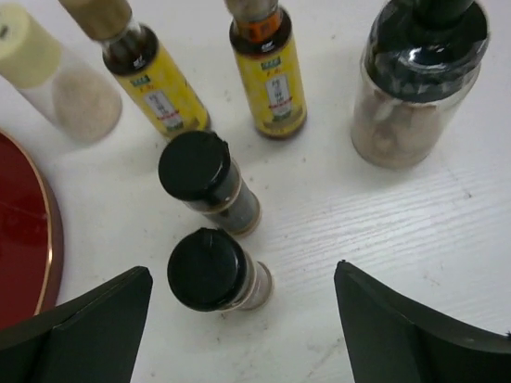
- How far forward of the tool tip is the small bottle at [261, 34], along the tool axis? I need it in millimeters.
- 124 millimeters
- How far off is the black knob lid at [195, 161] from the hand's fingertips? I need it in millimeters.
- 74 millimeters
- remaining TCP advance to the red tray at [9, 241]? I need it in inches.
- 4.7 inches
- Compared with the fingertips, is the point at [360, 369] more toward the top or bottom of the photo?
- bottom
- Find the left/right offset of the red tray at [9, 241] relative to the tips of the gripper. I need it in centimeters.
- 21.5 centimeters left
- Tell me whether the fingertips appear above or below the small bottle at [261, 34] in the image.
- below
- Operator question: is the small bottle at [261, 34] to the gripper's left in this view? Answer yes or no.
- no
